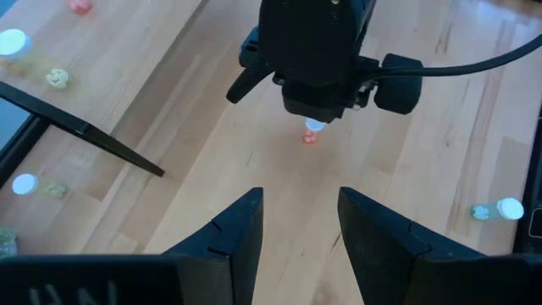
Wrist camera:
Projected onto the approach axis, the distance from the fingertips to the yellowish bottle at (21, 52) comes to 156 millimetres.
Aligning the TCP with the yellowish bottle at (21, 52) requires a shift to the left.
For the fingers to point right at the yellowish bottle at (21, 52), the wrist-cam view says move up.
